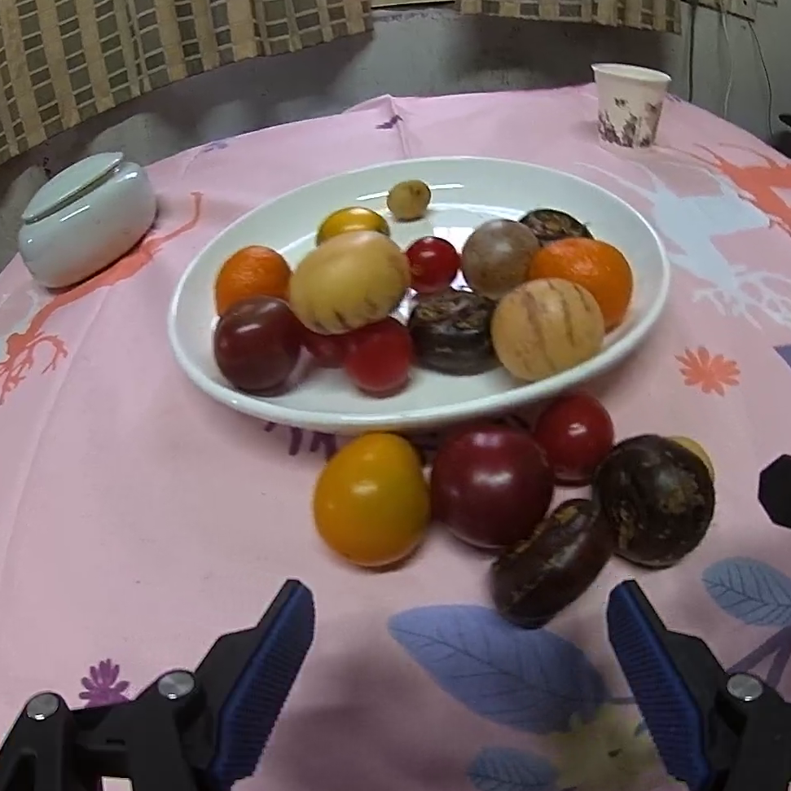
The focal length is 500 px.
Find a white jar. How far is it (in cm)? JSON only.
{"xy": [90, 214], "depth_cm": 28.5}
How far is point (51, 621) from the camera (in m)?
0.15
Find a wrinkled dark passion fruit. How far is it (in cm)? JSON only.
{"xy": [655, 494], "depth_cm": 13.9}
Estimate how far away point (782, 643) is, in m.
0.14
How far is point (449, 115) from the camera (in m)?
0.44
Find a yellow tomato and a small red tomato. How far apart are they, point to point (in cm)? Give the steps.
Yellow tomato: at (370, 494), depth ≈ 14.9 cm
Small red tomato: at (573, 432), depth ≈ 16.9 cm
Gap across the image ≈ 6.9 cm
Depth gap = 16.9 − 14.9 = 2.0 cm
Distance = √(gap across the image² + depth gap²) = √(6.9² + 2.0²) = 7.2 cm
